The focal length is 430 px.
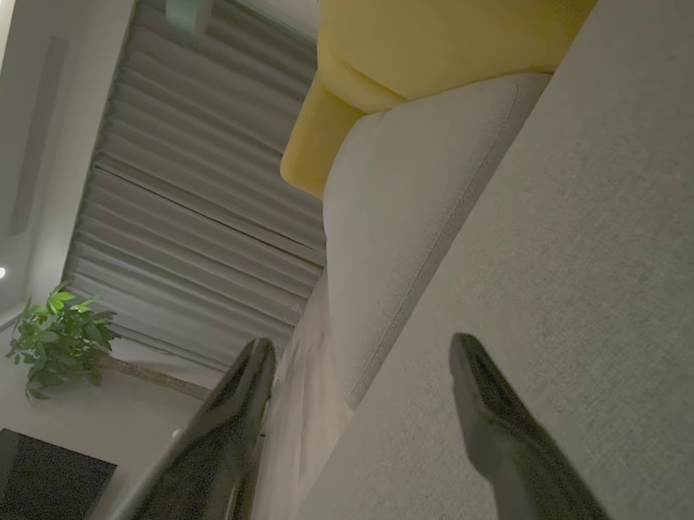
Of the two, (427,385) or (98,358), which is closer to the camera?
(427,385)

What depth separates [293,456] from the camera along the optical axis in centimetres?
212.1

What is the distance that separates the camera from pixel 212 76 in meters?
3.476

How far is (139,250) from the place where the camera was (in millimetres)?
3772

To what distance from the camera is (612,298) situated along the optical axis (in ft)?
0.645

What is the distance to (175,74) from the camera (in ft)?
11.348

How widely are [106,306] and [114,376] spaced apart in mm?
596

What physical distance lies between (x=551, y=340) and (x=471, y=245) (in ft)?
0.538

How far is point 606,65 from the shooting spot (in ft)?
0.991

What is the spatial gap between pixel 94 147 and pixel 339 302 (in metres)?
3.405

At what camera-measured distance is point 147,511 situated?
0.061 m

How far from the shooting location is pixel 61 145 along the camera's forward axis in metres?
3.479

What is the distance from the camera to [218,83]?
3492 mm

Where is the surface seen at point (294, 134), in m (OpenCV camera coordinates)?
(-0.328, -0.771, 2.841)

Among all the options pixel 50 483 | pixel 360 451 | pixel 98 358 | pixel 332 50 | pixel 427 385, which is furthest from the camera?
pixel 98 358

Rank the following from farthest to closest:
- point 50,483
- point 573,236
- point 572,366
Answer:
point 50,483 → point 573,236 → point 572,366

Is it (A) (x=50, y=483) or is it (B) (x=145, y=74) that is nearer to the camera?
(A) (x=50, y=483)

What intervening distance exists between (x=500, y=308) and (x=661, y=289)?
0.345 feet

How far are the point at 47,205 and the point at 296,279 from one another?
2077 mm

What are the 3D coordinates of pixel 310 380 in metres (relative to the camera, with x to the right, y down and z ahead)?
(-0.218, 0.711, 2.492)

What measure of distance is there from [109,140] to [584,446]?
158.72 inches

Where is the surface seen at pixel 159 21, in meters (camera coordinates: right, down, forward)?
(-1.354, -1.716, 3.372)

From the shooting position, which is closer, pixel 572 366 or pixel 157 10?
pixel 572 366
